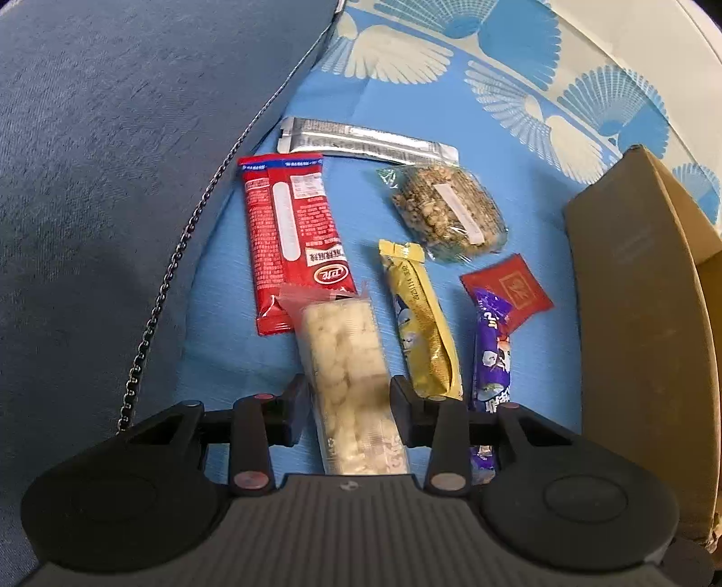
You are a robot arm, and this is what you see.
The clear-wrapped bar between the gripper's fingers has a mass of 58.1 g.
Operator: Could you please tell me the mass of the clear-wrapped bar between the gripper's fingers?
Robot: Its mass is 58.1 g.
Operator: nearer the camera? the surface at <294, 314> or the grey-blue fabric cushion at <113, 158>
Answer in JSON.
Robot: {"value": "grey-blue fabric cushion at <113, 158>"}
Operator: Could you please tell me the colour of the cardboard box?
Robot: The cardboard box is brown.
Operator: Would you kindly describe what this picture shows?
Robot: A black gripper reaches towards several wrapped snacks lying on a sheet, with a fabric cushion on the left and an open cardboard box on the right.
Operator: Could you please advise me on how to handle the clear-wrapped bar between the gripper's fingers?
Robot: Grip its sides gently, without crushing.
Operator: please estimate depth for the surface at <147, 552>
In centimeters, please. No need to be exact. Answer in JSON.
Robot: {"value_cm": 4}
